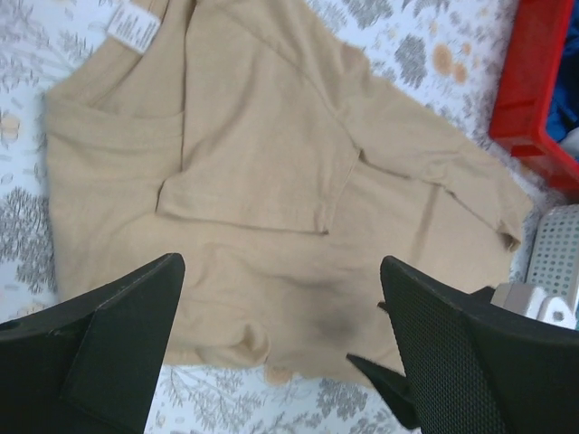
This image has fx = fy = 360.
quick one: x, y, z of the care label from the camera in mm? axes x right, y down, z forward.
-114, -148, 268
